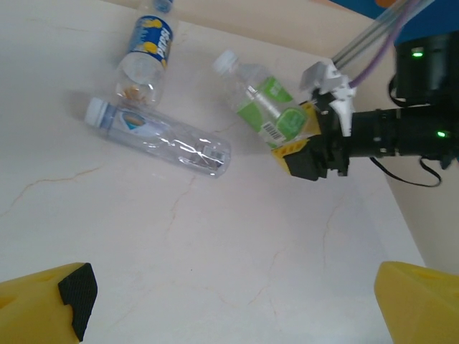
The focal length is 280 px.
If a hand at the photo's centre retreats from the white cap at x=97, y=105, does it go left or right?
right
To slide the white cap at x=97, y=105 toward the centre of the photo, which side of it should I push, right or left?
left
